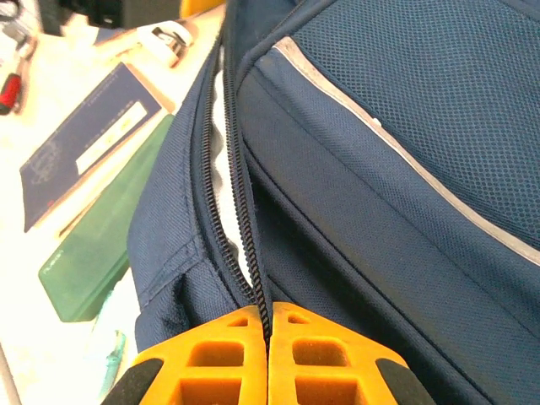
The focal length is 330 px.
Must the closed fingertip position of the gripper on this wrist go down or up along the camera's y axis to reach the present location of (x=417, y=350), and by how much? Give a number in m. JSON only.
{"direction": "down", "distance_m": 0.029}

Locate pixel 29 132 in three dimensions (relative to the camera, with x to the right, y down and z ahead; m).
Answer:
(-0.315, -0.089, 0.435)

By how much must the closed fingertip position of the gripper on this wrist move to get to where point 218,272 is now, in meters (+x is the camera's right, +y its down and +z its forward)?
(-0.015, -0.013, 0.002)

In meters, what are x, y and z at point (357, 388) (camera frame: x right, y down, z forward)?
(0.016, 0.033, 0.059)

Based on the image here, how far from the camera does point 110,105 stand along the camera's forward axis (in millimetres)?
376

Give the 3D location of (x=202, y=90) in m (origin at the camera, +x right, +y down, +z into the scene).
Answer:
(-0.024, -0.040, 0.122)

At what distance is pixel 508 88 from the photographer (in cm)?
16.2

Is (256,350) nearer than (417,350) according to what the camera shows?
Yes

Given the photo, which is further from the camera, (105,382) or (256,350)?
(105,382)

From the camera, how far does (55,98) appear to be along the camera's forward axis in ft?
1.443

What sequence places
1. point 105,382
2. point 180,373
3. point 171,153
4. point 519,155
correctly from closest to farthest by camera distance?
point 180,373, point 171,153, point 519,155, point 105,382

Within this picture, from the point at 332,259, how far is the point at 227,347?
0.087m

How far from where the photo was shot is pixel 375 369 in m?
0.060

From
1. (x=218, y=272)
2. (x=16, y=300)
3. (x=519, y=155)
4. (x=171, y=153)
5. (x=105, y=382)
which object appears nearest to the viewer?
(x=218, y=272)

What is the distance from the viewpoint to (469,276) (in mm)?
153

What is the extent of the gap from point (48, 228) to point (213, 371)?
14.76 inches

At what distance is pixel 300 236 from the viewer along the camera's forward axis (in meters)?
0.155

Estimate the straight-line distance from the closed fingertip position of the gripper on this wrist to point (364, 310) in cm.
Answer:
6.7

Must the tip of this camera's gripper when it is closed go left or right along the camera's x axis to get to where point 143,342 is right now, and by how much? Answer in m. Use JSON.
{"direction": "left", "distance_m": 0.047}

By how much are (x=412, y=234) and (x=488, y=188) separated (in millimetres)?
39

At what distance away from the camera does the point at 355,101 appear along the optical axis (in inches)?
6.89

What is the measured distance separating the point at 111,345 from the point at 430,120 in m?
0.288

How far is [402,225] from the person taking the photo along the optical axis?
163 mm

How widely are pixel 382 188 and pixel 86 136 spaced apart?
34.2 cm

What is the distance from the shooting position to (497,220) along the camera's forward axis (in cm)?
14.9

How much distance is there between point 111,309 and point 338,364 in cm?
27.1

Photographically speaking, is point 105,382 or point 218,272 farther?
point 105,382
